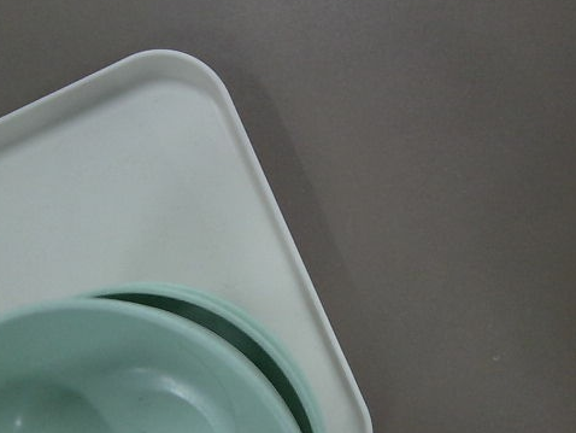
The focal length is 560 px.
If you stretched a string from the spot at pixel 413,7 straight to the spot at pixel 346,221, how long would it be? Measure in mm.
~102 mm
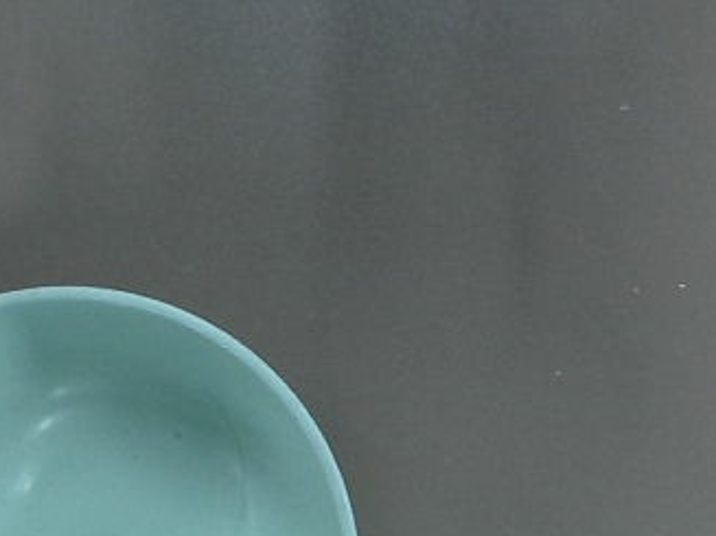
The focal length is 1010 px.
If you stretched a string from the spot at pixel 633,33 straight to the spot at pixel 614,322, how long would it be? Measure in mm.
~83 mm
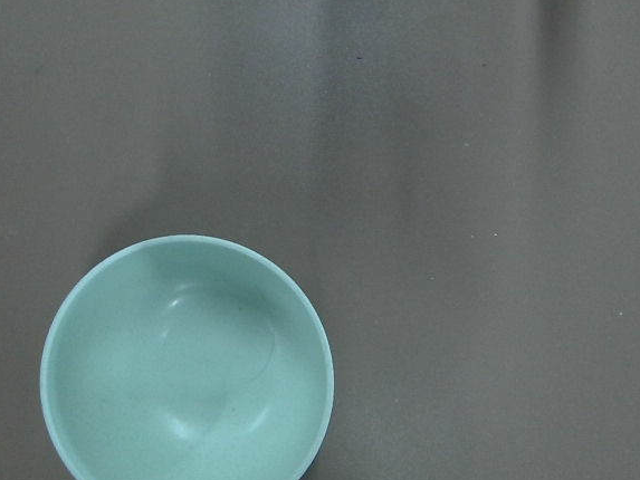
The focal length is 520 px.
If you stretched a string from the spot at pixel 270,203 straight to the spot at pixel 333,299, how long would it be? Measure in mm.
~65 mm
